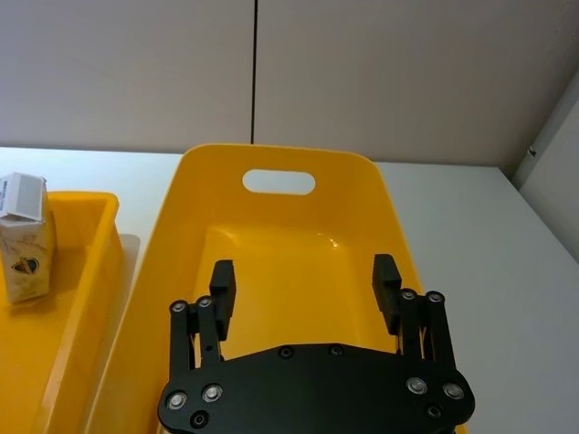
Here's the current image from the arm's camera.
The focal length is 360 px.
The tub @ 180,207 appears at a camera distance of 0.337 meters.
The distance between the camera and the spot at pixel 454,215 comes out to 0.514 meters.
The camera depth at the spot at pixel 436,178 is 0.574 meters.
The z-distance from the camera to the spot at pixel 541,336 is 0.383 meters.
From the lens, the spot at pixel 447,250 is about 0.463 meters away.
